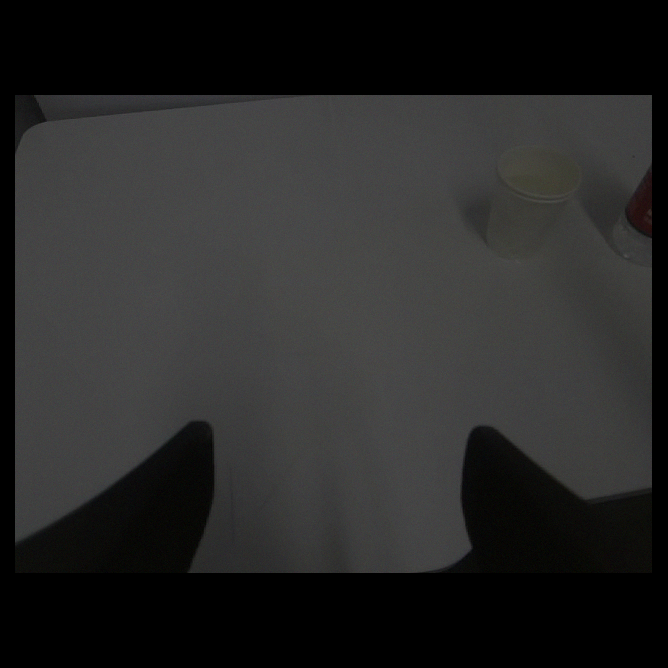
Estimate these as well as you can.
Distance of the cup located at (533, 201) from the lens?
About 15.1 in
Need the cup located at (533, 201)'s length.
About 3.8 in
